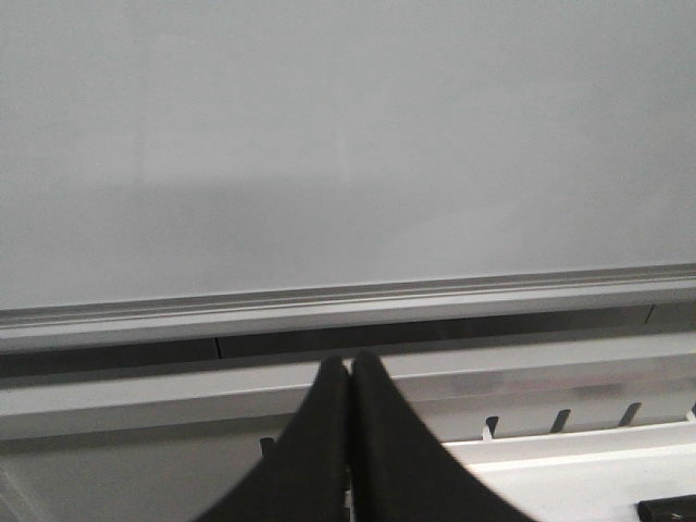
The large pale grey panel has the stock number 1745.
how far away is the rail seen at x=349, y=296 from the spot at x=647, y=433 Answer: roughly 19.5 centimeters
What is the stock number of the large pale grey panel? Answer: Its stock number is 1745.
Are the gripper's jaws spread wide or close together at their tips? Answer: The tips are close together.
Is it more than 42 centimeters from the camera to the rail seen at x=349, y=296? Answer yes or no. Answer: no
Which of the two, the spot at x=679, y=262 or the spot at x=353, y=195, is further from the camera? Answer: the spot at x=679, y=262
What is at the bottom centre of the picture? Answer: It is the dark, blurry, pointed gripper of the robot or hand-held tool.
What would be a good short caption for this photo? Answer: A dark gripper points toward a plain pale grey surface with metal bars along its lower edge.
